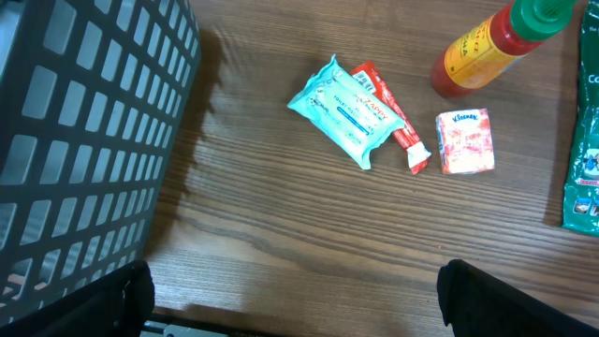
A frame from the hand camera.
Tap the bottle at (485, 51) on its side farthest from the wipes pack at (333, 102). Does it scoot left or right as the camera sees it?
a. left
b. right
a.
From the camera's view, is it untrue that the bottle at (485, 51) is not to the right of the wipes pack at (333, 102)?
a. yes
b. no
a.
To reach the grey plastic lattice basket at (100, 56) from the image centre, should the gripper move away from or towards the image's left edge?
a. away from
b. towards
b.
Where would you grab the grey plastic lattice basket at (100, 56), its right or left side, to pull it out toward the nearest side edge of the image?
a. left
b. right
a.
